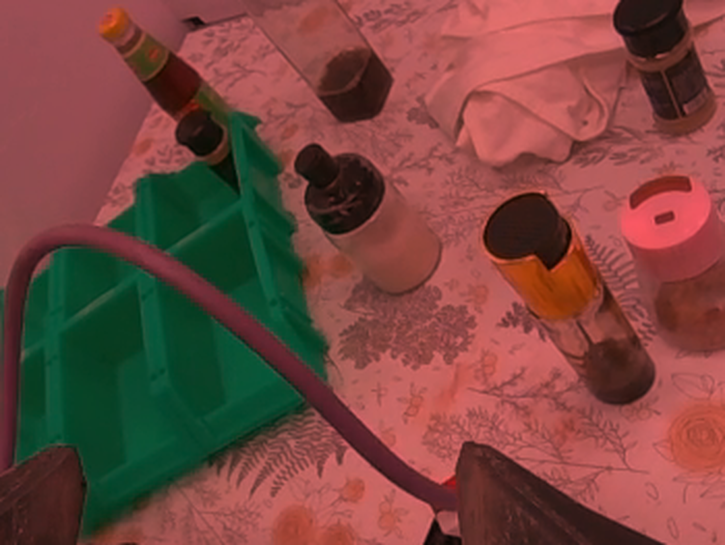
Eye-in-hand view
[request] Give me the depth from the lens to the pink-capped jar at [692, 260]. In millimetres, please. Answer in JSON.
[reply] {"estimate_mm": 450}
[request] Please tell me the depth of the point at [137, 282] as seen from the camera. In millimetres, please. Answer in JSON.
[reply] {"estimate_mm": 714}
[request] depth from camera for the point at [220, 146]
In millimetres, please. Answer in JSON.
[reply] {"estimate_mm": 772}
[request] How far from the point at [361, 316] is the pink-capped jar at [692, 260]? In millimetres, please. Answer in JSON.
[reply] {"estimate_mm": 285}
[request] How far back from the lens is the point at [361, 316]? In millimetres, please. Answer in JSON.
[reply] {"estimate_mm": 672}
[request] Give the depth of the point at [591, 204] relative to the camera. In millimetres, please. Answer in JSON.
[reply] {"estimate_mm": 615}
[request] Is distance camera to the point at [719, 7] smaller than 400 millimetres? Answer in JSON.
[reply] {"estimate": false}
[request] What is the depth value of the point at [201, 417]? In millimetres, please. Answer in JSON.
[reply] {"estimate_mm": 637}
